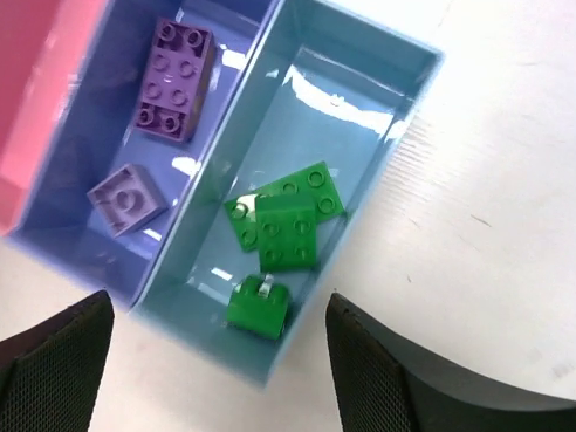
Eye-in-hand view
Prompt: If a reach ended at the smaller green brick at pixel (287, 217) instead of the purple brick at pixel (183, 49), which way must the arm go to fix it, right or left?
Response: left

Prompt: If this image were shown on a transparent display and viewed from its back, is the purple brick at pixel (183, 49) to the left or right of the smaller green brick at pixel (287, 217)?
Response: right

